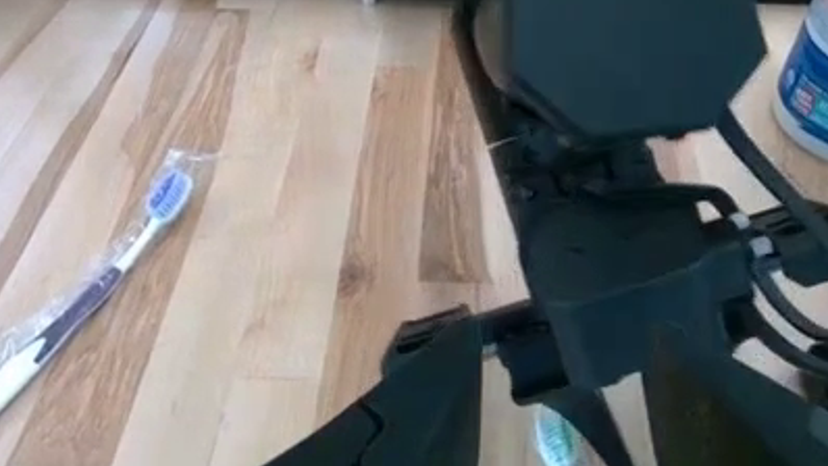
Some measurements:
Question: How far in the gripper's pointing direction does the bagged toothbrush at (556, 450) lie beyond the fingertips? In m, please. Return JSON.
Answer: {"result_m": 0.159}

